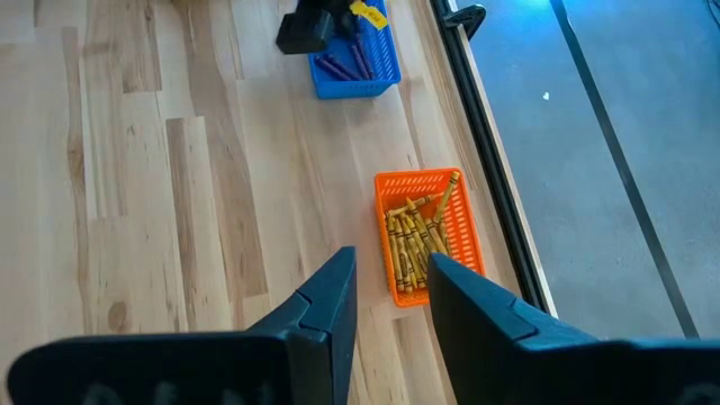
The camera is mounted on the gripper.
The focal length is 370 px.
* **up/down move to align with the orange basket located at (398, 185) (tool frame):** 79 millimetres down
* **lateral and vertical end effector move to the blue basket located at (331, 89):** 56 millimetres to the left; 28 millimetres up
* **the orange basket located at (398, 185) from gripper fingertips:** 339 millimetres
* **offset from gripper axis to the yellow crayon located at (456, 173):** 100 millimetres to the right; 66 millimetres down
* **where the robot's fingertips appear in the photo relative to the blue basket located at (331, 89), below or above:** below
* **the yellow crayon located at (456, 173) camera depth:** 444 millimetres
